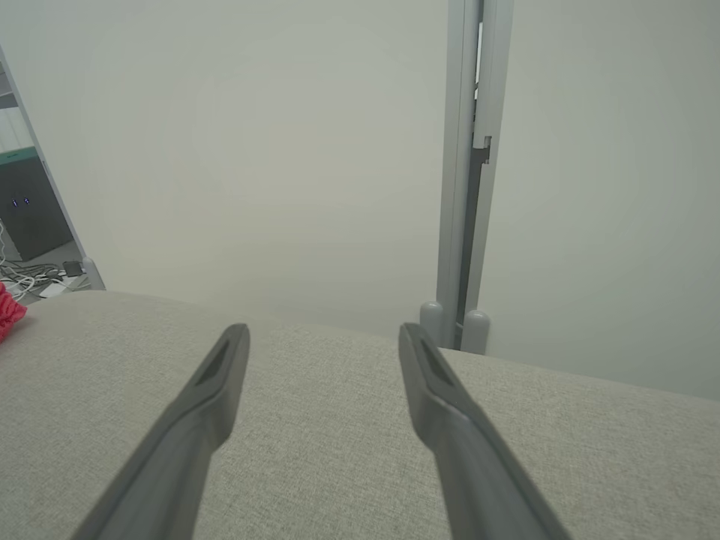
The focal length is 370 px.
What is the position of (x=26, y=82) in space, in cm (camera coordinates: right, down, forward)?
(-77.7, -44.5, 79.1)

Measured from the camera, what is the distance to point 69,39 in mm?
699

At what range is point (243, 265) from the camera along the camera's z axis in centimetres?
79.3

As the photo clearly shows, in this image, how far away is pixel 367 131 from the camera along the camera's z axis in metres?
0.585

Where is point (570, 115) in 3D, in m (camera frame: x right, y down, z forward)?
(0.249, -0.184, 0.481)

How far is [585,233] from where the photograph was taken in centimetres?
52.6

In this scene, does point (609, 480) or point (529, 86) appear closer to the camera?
point (609, 480)

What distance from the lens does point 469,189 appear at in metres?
0.579

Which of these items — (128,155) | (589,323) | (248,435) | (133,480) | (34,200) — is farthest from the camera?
(34,200)

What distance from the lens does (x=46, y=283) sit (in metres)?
1.330

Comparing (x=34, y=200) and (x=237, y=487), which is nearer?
(x=237, y=487)

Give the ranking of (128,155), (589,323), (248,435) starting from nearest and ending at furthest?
(248,435), (589,323), (128,155)

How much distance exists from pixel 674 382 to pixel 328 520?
597mm

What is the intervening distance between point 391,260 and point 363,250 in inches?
2.12

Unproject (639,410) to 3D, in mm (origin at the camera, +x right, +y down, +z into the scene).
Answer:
(199, 101, 275)

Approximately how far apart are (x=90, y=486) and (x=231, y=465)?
0.089 metres

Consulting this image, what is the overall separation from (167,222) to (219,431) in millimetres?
865

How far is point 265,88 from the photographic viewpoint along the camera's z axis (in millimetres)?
611

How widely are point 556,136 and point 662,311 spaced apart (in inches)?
10.84

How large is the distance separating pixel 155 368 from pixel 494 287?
0.494 m

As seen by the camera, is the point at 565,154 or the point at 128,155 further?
the point at 128,155

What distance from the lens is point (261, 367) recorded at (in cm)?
31.3

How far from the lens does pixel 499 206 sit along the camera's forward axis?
1.818ft
